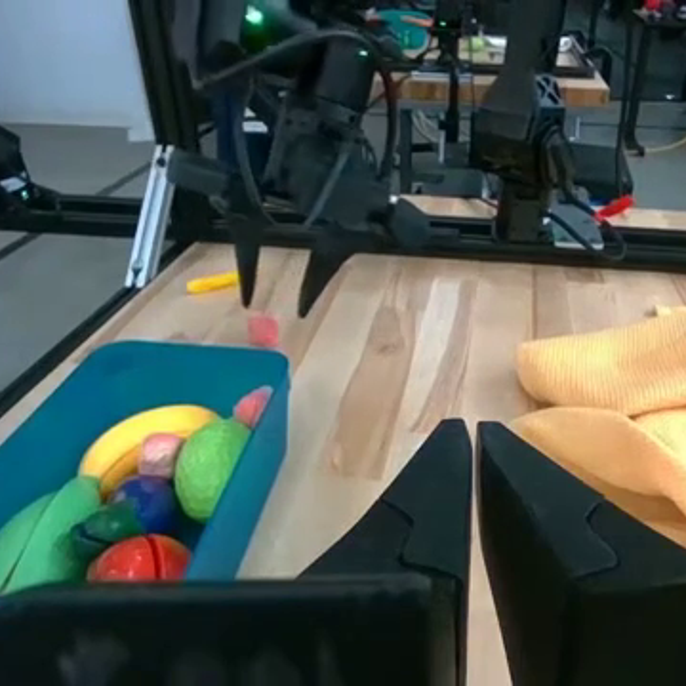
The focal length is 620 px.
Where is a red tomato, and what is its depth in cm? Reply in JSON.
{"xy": [138, 561], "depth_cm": 26.8}
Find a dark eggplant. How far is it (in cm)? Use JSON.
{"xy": [149, 505], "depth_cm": 32.0}
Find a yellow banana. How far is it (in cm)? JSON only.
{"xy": [149, 437], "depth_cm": 35.6}
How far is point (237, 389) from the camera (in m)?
0.39
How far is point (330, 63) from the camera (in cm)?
38.5
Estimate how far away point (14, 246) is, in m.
2.76
